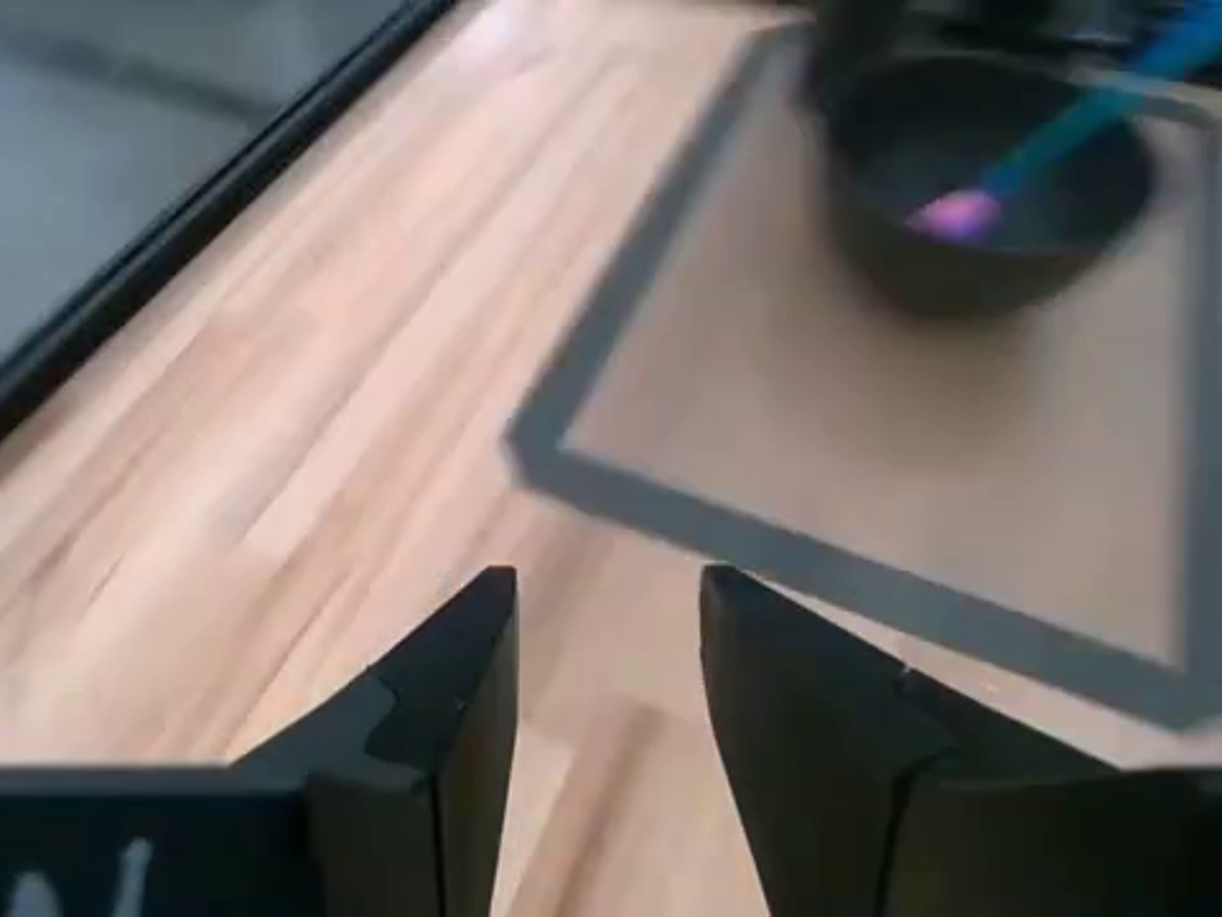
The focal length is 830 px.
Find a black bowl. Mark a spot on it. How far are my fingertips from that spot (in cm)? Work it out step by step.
Where the fingertips would meet: pixel (615, 610), depth: about 11.0 cm
Black bowl: pixel (930, 115), depth: about 41.7 cm
Forward = object depth - fingertip depth = 41.7 - 11.0 = 30.7 cm
Right of the fingertips: about 18.9 cm
Down from the fingertips: about -19.8 cm
Straight-line distance = sqrt(forward^2 + right^2 + down^2) = sqrt(30.7^2 + 18.9^2 + (-19.8)^2) = 41.1 cm
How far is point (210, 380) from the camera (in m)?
0.393
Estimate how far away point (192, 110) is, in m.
2.107
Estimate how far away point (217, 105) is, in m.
2.113
